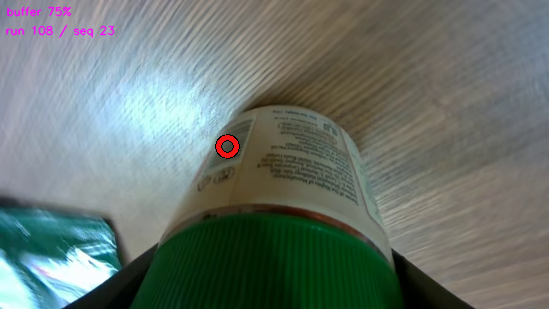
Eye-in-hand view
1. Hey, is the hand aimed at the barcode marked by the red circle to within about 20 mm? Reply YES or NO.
NO
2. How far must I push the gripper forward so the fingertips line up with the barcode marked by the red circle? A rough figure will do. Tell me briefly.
14 mm more.
